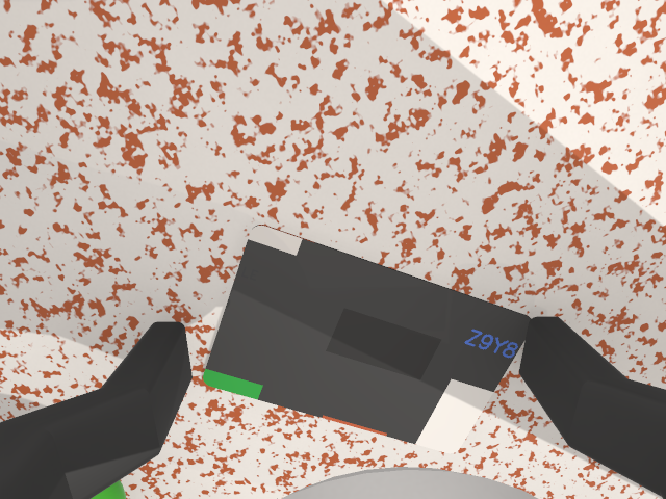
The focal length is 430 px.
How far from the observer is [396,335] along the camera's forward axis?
12.5 centimetres

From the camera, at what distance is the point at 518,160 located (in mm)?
110

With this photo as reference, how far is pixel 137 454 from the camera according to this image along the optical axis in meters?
0.10

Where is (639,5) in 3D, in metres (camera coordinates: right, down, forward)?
(0.070, -0.056, 0.098)

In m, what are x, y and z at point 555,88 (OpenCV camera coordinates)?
(0.054, -0.039, 0.104)

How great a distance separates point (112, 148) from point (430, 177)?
8.0 centimetres

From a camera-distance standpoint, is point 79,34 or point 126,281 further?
point 126,281

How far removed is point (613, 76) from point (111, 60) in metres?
0.12

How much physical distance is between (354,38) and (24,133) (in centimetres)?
8.3

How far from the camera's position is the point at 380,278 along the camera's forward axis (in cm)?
11.9

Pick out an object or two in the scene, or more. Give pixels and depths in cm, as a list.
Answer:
- card [360, 342]: 12.6 cm

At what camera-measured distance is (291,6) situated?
9.7cm

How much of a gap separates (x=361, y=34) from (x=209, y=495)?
14.9 cm

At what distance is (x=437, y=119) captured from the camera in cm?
10.6

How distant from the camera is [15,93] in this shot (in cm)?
10.1

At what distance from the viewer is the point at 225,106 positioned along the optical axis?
0.339 feet

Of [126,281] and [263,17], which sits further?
[126,281]
